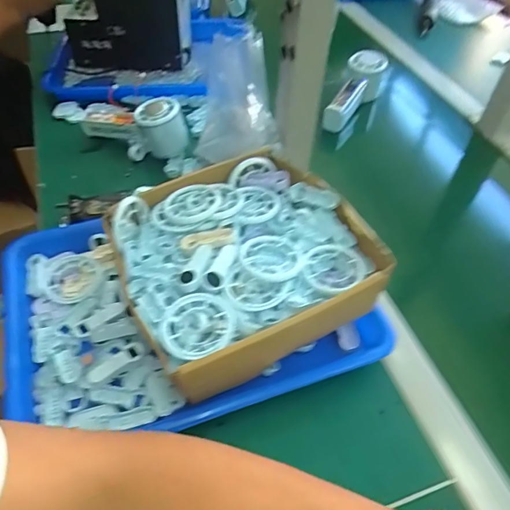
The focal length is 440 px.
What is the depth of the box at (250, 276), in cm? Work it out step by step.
Edges: (136, 325), (349, 204)
Physical span ≈ 23.8 cm
Span in pixels = √((349 - 136)² + (325 - 204)²) = 245 px
Depth = focal length · physical span / span in pixels = 440 · 23.8 / 245 = 42.7 cm
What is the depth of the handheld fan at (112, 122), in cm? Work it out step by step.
Edges: (52, 116), (181, 108)
Physical span ≈ 18.4 cm
Span in pixels = √((181 - 52)² + (116 - 108)²) = 129 px
Depth = focal length · physical span / span in pixels = 440 · 18.4 / 129 = 62.8 cm
